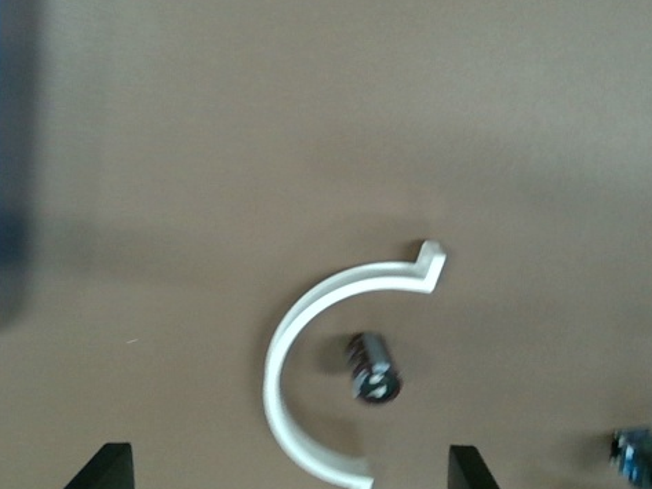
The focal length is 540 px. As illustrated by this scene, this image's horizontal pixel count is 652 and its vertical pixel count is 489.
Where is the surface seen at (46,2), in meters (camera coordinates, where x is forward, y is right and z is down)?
(0.290, -0.150, -0.129)

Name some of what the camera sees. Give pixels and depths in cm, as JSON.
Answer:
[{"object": "white clip", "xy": [274, 379], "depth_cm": 34.0}, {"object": "capacitor", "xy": [372, 367], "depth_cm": 31.8}]

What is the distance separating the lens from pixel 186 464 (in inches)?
14.86

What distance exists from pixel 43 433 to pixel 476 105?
0.36 meters

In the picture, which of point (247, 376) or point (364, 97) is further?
point (247, 376)

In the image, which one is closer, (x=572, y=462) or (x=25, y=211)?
(x=25, y=211)

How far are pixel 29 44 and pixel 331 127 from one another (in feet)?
0.56

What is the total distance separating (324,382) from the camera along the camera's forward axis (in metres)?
0.37

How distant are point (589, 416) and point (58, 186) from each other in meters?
0.40

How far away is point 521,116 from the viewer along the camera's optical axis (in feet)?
1.09

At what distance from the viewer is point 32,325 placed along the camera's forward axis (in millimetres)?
338

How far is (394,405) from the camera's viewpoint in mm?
380

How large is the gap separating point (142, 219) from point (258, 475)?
0.20 m

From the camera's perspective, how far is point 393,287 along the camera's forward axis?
1.081ft

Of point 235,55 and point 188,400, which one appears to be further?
point 188,400

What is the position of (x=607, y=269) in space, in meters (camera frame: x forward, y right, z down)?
(0.365, 0.193, 0.017)

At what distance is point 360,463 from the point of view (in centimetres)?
38.7

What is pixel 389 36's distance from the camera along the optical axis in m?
0.31
